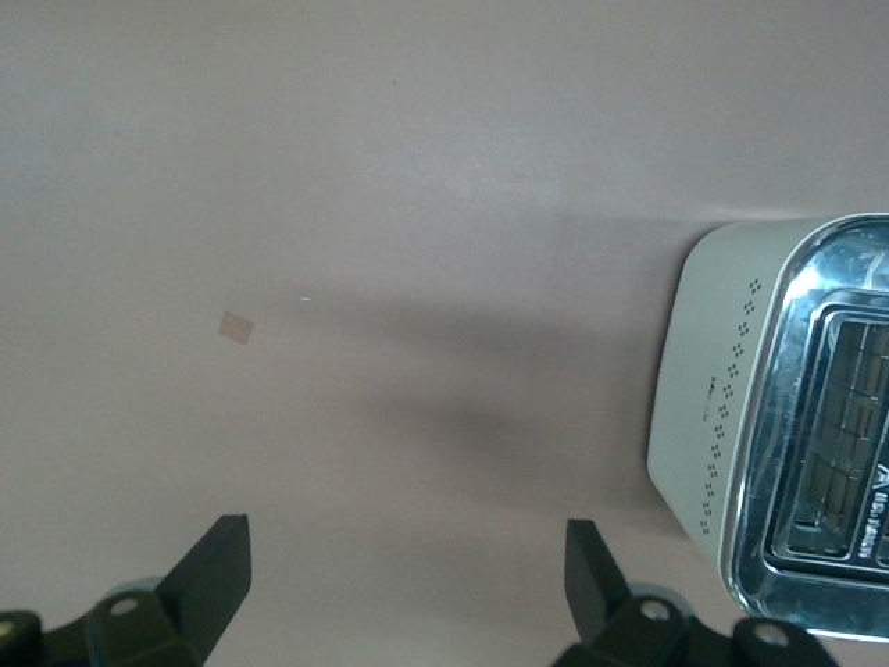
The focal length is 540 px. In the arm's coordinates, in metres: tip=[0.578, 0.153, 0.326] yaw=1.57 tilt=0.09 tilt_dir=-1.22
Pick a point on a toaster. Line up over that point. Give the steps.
Toaster: pixel (770, 450)
Where the gripper would land: (463, 348)
Error right in the image ≈ 0.182 m
Error up in the image ≈ -0.029 m
Image right, in the arm's axes = (cos(yaw), sin(yaw)) = (cos(1.57), sin(1.57)) = (0.001, 1.000)
Image up, in the arm's axes = (-sin(yaw), cos(yaw)) = (-1.000, 0.001)
Move = error right * image right + error up * image up = 0.182 * (0.001, 1.000) + (-0.029) * (-1.000, 0.001) = (0.029, 0.182) m
Goal = tip + move = (0.578, 0.153) + (0.029, 0.182) = (0.607, 0.335) m
Distance to move = sqrt(0.029^2 + 0.182^2) = 0.184 m
Lined up before the move (within 0.02 m)? 0.184 >= 0.02, so no
